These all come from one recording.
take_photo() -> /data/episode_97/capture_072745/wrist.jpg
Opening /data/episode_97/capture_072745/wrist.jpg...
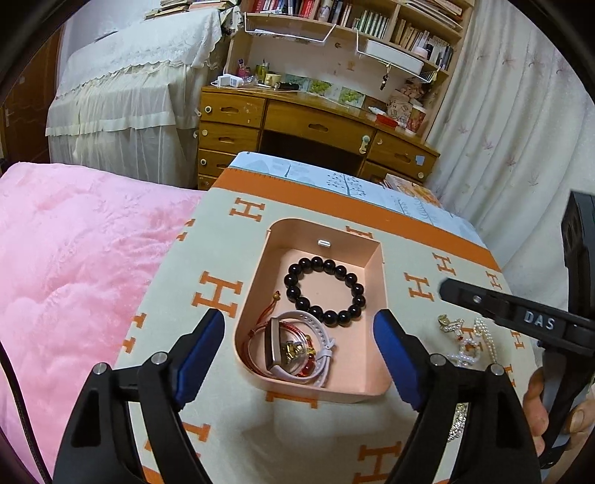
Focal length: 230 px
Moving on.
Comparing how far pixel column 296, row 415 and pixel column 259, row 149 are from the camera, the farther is pixel column 259, row 149.
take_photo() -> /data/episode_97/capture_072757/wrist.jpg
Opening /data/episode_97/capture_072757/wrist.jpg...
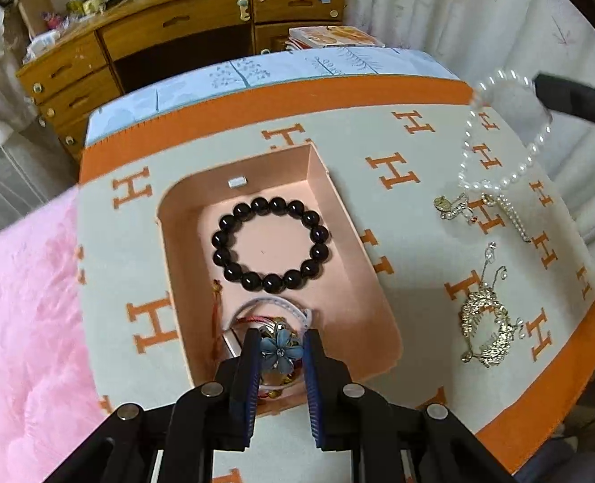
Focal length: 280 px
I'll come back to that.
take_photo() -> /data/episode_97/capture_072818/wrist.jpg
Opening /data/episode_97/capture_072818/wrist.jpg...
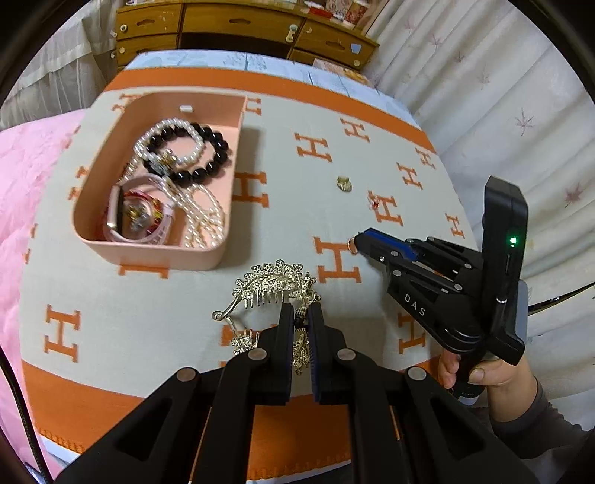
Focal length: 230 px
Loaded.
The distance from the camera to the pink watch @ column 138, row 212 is 15 cm.
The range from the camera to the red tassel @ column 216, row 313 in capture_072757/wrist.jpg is 19 cm.
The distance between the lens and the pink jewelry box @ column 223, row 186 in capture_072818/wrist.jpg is 20 cm.
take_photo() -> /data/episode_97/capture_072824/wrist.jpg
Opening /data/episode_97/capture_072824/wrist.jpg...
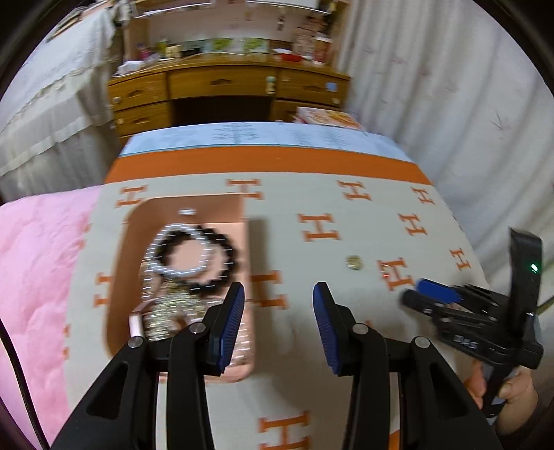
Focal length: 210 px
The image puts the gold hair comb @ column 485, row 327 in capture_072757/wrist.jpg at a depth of 20 cm.
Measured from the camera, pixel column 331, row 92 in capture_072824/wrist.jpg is 83 cm away.
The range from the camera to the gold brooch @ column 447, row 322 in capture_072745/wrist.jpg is 25 cm.
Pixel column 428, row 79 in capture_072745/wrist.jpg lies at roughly 78 cm from the camera.
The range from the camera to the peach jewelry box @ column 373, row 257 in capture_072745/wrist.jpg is 27 cm.
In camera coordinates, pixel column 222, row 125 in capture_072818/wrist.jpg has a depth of 23 cm.
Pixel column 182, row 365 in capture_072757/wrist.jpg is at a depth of 18 cm.
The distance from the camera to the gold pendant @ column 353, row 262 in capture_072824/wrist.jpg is 24 cm.
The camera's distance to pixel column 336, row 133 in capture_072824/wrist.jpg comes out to 45 cm.
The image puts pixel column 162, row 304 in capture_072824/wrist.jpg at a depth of 16 cm.
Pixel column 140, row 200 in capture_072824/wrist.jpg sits 26 cm from the camera.
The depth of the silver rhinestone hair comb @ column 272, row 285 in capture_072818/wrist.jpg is 12 cm.
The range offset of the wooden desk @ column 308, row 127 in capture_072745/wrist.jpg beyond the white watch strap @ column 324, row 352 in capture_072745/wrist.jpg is 73 cm.
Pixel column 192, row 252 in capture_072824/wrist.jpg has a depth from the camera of 22 cm.
